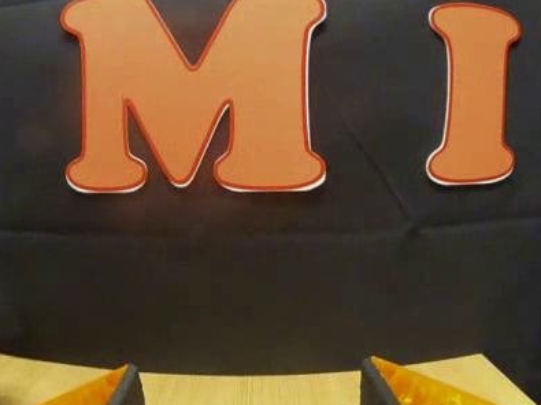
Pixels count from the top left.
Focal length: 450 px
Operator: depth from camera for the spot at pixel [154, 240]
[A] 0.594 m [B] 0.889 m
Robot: A
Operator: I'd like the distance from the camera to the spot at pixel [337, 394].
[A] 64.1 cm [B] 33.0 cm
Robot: A
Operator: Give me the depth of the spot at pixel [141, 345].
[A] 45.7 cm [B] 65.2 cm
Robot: B
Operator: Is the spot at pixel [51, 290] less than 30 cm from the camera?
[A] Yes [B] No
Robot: B
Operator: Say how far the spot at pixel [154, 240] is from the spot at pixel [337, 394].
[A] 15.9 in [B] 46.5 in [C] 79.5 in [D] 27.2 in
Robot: A
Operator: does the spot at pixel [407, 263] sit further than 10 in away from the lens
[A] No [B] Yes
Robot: B
